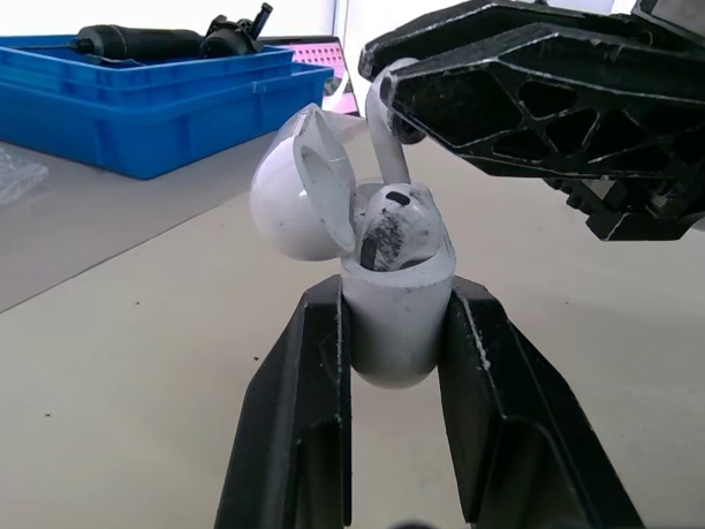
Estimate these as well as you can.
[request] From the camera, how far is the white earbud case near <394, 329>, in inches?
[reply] The depth is 3.0 inches.
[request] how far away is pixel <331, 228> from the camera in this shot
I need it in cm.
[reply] Its depth is about 7.0 centimetres.
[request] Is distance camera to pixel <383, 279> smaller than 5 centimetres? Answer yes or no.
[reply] No
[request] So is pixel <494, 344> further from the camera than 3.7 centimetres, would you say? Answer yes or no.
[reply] Yes
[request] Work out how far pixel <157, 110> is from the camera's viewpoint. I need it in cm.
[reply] Around 34.5 centimetres.
